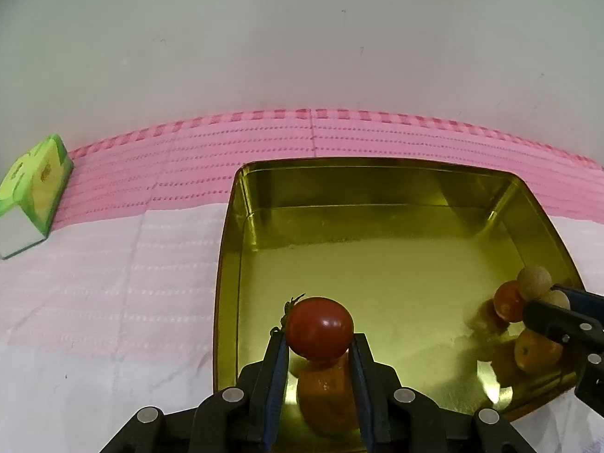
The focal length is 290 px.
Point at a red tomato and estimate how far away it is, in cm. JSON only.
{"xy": [319, 328], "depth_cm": 10.9}
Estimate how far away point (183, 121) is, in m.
0.297
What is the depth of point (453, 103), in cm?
30.1
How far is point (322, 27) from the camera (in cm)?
22.5
